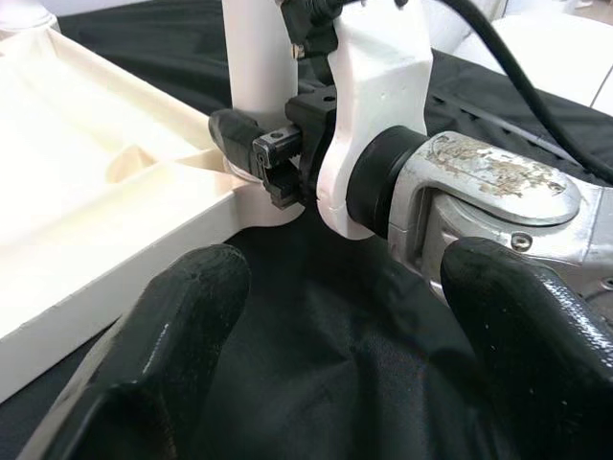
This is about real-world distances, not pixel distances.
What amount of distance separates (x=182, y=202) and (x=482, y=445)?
17.7cm

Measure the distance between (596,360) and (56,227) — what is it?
208 mm

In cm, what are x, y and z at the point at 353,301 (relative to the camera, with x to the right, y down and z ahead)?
(2.2, 3.7, 19.9)

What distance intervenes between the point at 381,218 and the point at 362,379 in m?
0.07

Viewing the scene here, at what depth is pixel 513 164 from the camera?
12.5 cm

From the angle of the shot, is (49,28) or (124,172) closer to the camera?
(124,172)

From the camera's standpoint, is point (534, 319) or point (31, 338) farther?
point (31, 338)

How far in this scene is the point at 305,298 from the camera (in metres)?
0.20

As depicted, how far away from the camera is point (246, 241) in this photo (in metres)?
0.22

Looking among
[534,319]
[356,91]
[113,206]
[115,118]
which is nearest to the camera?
[534,319]

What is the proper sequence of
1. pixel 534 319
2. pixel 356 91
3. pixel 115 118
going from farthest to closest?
pixel 115 118, pixel 356 91, pixel 534 319

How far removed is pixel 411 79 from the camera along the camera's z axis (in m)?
0.14

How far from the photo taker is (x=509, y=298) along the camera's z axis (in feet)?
0.23

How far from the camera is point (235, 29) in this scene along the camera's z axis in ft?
0.55

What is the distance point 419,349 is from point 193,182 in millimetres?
145

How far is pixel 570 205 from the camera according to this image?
0.377 ft

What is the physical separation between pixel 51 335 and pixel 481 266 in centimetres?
16.3

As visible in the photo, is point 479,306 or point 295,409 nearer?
point 479,306

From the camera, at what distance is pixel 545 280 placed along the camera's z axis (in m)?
0.07

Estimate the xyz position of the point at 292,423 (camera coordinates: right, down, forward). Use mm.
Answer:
(-7, 78, 157)

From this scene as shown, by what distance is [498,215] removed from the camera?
0.12 m

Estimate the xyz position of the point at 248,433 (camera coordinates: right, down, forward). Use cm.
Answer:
(-2.4, 8.1, 15.4)

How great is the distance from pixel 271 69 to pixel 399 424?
0.16m
